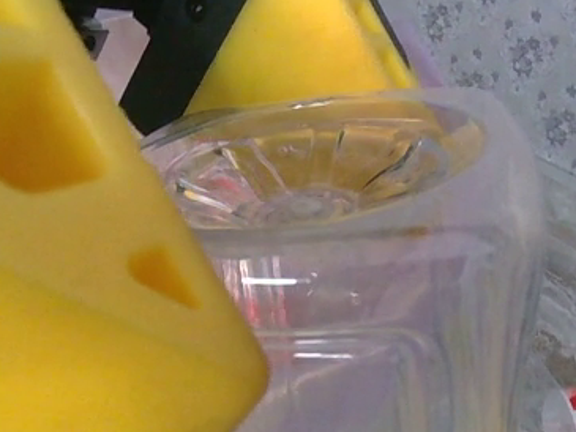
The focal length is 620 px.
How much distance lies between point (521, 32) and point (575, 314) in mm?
305

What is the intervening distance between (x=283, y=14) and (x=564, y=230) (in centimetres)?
56.9

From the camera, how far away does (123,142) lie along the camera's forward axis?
4.9 centimetres

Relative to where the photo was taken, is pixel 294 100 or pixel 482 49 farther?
pixel 482 49

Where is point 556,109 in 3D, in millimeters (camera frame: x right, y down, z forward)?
(294, -116, 671)

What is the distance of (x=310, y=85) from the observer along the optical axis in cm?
12.5

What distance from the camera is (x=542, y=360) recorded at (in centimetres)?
51.2

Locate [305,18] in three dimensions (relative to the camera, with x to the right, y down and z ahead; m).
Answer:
(0.003, -0.038, 0.122)

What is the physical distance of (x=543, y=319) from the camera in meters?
0.541

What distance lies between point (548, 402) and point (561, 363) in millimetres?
81

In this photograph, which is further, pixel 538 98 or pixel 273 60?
pixel 538 98

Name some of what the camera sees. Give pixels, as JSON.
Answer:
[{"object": "clear bottle", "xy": [336, 347]}]

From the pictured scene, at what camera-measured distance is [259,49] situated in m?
0.128

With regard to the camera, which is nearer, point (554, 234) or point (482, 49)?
point (554, 234)

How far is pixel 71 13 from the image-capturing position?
0.426 ft

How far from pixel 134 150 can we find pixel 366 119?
3.10 inches

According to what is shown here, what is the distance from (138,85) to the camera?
0.144 m

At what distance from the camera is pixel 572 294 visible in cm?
55.9
